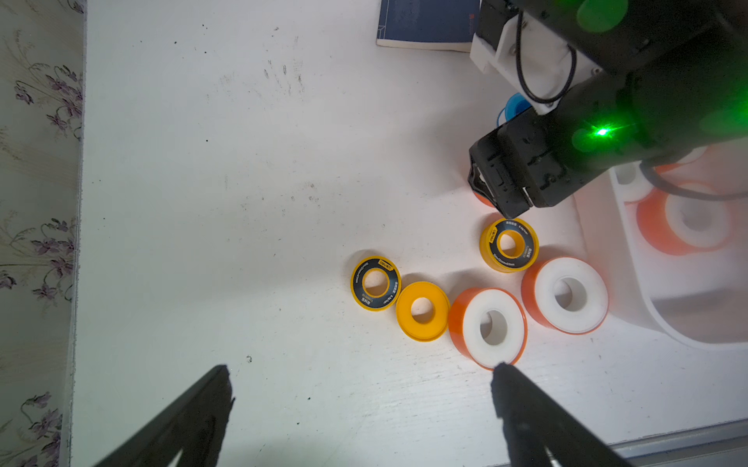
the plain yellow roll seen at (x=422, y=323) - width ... 5.4 cm
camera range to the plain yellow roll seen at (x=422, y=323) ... 26.9 cm
